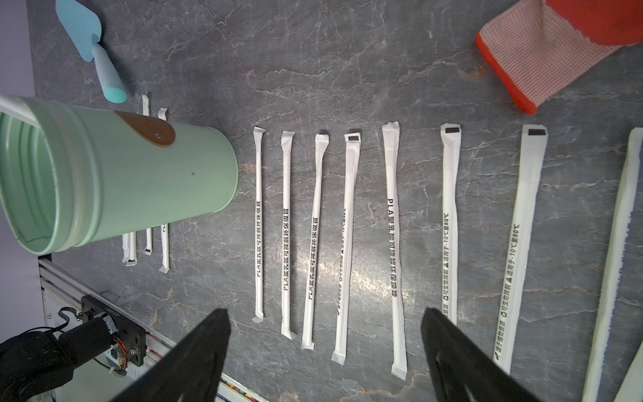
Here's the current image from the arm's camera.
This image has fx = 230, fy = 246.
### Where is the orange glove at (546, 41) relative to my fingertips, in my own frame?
Head 154 mm right, 108 mm up and 124 mm forward.

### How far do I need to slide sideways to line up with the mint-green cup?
Should be 162 mm left.

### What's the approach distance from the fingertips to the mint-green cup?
I'd say 78 mm.

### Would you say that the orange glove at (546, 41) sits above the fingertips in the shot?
Yes.

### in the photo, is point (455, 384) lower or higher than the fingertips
Point (455, 384) is lower in the photo.

